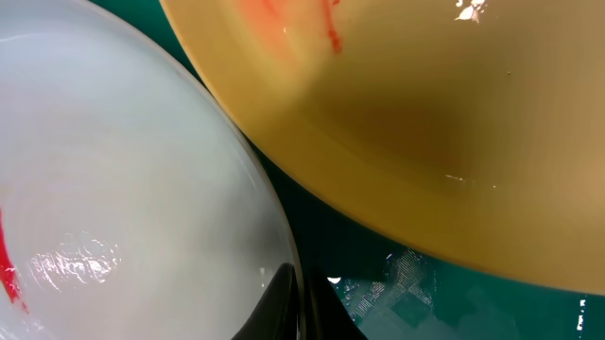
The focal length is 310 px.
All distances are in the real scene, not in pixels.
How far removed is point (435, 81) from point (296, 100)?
0.04m

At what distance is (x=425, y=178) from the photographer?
0.09 meters

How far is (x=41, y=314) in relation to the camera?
0.13m

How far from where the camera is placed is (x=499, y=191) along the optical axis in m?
0.09

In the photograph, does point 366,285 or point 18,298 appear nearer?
point 366,285

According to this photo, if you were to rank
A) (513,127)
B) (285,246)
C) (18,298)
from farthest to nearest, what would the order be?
(18,298)
(285,246)
(513,127)

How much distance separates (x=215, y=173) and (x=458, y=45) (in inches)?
3.09

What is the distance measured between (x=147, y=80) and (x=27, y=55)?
4.6 cm

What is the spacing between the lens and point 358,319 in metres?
0.10

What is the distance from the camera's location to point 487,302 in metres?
0.10

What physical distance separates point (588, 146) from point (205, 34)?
4.18 inches

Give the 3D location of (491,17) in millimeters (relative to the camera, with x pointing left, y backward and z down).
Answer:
(-47, -75, -38)

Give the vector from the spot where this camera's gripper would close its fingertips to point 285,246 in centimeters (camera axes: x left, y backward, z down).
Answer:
(0.5, -0.6, -1.0)

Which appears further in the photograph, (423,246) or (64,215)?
(64,215)

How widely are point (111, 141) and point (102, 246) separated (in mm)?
42

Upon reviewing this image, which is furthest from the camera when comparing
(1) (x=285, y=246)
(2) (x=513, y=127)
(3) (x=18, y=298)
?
(3) (x=18, y=298)

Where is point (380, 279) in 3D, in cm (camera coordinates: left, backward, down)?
(-2.7, -10.1, 3.6)

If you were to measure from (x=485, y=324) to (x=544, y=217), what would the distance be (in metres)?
0.04

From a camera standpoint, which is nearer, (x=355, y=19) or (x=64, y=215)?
(x=355, y=19)

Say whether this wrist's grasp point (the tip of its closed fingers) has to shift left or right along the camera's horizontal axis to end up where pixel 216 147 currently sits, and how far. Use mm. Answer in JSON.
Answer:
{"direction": "left", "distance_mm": 26}

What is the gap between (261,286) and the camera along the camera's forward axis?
0.11 m

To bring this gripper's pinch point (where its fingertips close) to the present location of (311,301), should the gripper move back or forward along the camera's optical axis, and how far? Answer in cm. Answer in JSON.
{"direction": "back", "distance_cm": 2.5}

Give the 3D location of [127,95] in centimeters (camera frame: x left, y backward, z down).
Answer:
(5.6, -9.9, -2.4)

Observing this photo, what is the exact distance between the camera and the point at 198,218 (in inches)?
4.10

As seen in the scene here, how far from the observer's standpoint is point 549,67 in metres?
0.07

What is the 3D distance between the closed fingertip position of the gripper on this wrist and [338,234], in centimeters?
1.9

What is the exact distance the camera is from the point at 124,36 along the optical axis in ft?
0.31
